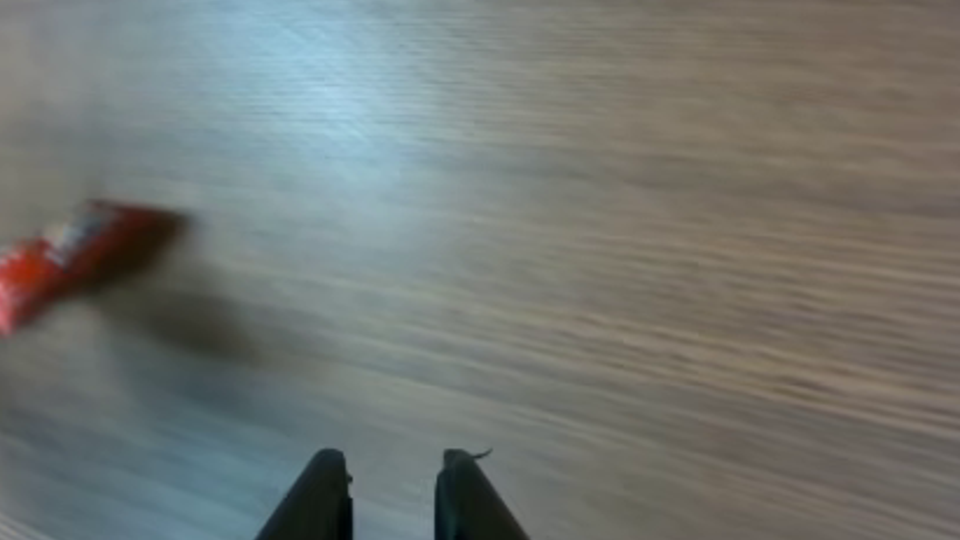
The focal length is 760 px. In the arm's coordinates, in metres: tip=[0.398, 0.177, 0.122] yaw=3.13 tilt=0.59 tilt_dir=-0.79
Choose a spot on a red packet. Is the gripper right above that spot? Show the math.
Red packet: at (29, 274)
Going straight down, the gripper lands at: (596, 321)
Gap right in the image ≈ -0.216 m
Gap up in the image ≈ 0.003 m
Image right, in the arm's axes = (cos(yaw), sin(yaw)) = (cos(3.13), sin(3.13)) = (-1.000, 0.012)
Image up, in the arm's axes = (-sin(yaw), cos(yaw)) = (-0.012, -1.000)
Move = gap right · image right + gap up · image up = -0.216 · (-1.000, 0.012) + 0.003 · (-0.012, -1.000) = (0.216, -0.006) m
Goal = tip + move = (0.398, 0.177) + (0.216, -0.006) = (0.614, 0.171) m
Distance to move = √(0.216² + (-0.006)²) = 0.216 m
Lined up (within 0.02 m)? 0.216 ≥ 0.02, so no
